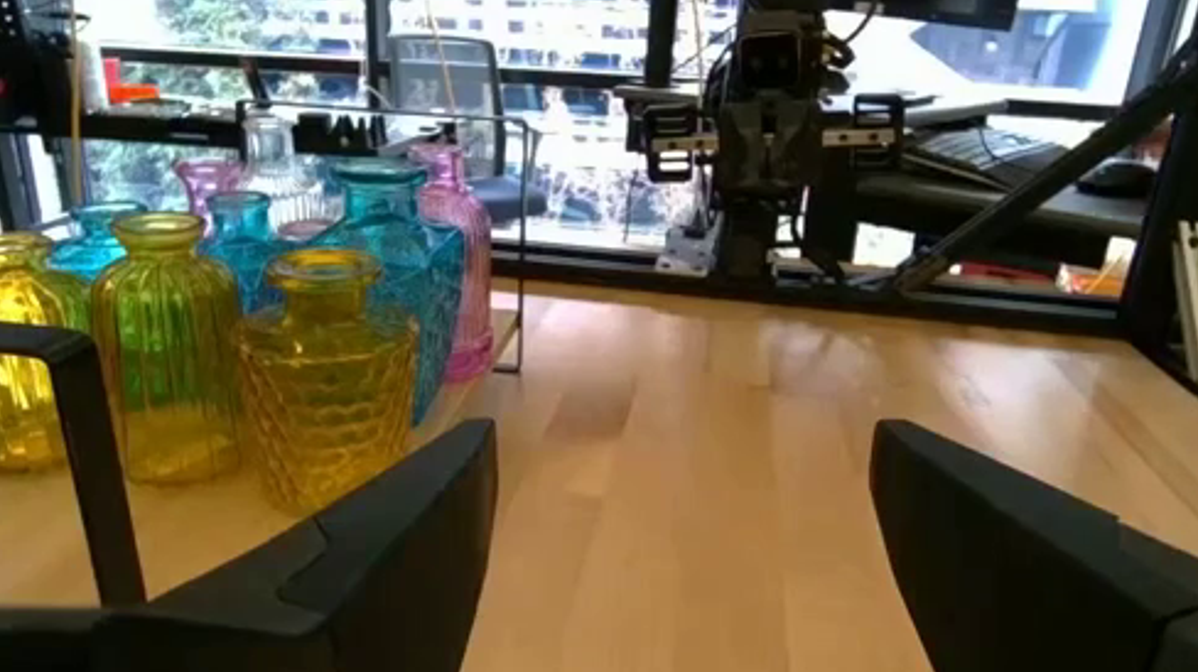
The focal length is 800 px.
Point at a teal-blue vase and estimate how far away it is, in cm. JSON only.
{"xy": [244, 244], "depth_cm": 37.4}
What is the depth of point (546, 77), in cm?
318.9
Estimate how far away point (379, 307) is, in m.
0.34
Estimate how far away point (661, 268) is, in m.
0.76
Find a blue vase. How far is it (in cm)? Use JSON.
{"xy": [418, 246], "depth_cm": 36.8}
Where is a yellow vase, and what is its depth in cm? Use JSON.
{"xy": [168, 312], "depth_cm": 32.1}
